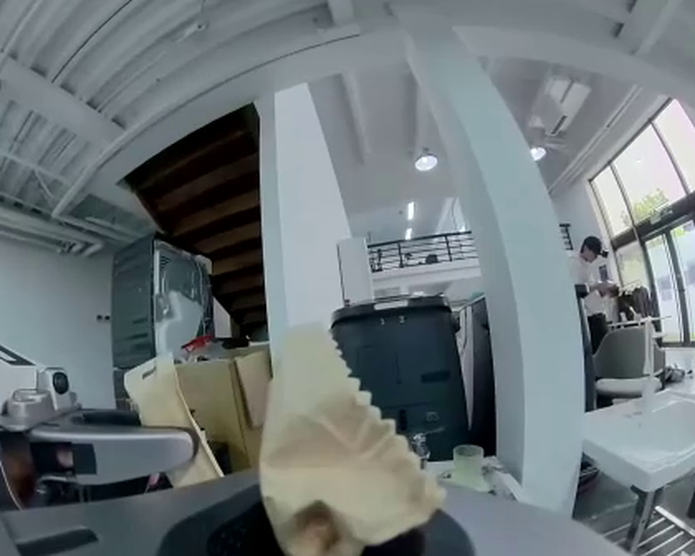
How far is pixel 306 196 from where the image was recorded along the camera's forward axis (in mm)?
1619

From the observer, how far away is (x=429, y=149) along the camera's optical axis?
5.34 meters

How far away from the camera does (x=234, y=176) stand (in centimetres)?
182.6

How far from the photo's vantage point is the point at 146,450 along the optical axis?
9.5 centimetres

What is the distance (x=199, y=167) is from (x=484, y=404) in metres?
2.54

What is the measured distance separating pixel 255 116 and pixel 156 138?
0.69 metres

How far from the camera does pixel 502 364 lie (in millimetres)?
736

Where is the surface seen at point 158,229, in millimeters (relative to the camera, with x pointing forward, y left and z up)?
(2033, 1769, 542)

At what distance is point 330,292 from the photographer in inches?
70.60

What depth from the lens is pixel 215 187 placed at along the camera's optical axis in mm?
1878

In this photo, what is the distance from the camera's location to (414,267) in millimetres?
6299

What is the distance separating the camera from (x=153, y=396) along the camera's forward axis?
0.404ft

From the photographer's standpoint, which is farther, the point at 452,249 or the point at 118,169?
the point at 452,249

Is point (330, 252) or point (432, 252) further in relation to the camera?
point (432, 252)

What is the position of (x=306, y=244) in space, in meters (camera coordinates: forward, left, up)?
(1.429, 0.228, 0.197)

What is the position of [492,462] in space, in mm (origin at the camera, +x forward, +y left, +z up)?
(512, -408, -471)

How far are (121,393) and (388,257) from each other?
614.4 centimetres

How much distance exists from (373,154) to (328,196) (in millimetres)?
3474

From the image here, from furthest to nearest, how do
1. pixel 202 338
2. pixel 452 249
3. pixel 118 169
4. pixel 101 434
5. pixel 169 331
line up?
1. pixel 452 249
2. pixel 118 169
3. pixel 169 331
4. pixel 202 338
5. pixel 101 434

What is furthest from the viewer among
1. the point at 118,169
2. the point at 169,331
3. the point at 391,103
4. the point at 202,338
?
the point at 391,103

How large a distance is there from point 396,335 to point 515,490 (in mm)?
665

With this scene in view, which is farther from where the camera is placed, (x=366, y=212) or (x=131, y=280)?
(x=366, y=212)

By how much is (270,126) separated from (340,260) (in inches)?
53.98
